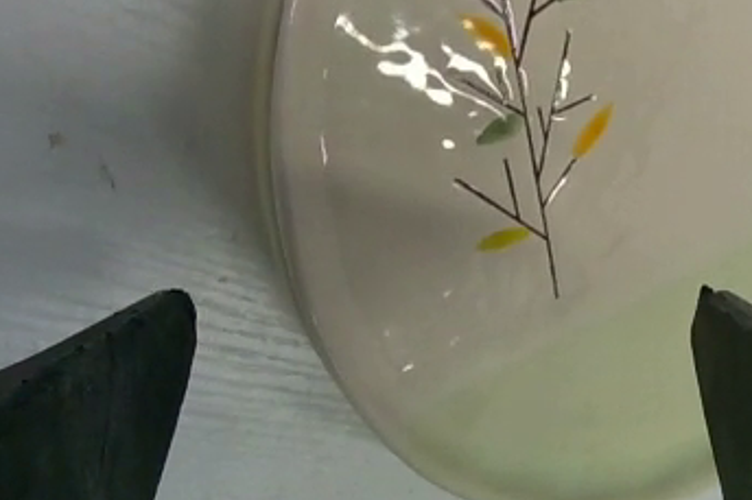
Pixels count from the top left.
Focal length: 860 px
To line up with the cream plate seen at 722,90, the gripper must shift right.
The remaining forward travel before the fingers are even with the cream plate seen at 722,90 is 8.2 centimeters.
